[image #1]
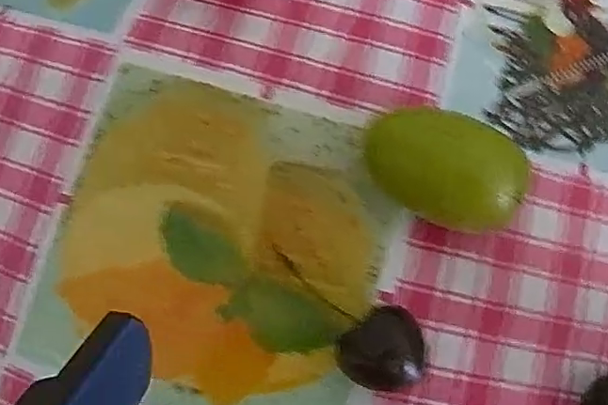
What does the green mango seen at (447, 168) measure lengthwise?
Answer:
5.4 cm or so.
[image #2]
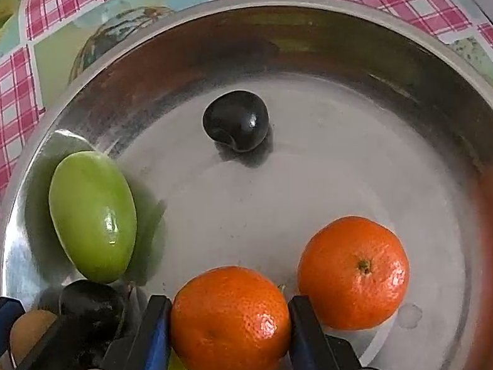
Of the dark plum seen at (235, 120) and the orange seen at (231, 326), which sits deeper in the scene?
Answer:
It would be the dark plum.
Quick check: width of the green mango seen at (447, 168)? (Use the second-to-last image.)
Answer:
The green mango seen at (447, 168): about 3.5 cm.
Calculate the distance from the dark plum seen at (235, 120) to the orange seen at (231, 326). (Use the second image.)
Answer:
Roughly 8.6 cm.
